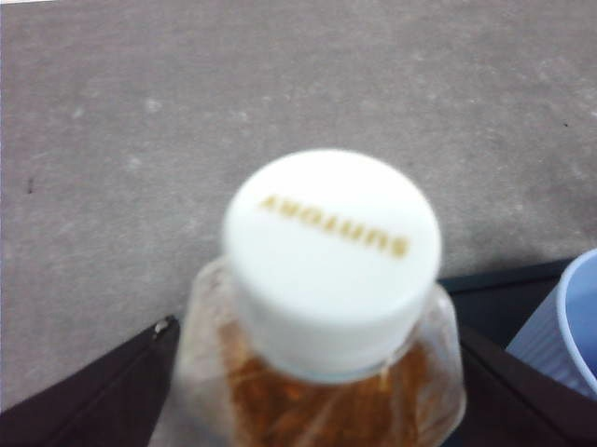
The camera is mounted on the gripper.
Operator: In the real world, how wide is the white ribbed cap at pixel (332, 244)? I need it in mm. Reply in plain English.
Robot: The real width of the white ribbed cap at pixel (332, 244) is roughly 29 mm.
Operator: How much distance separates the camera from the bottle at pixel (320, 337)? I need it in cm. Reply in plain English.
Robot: The distance between the lens and the bottle at pixel (320, 337) is 5.8 cm.
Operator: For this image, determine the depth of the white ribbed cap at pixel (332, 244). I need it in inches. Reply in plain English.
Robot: In camera coordinates, the white ribbed cap at pixel (332, 244) has a depth of 2.3 in.
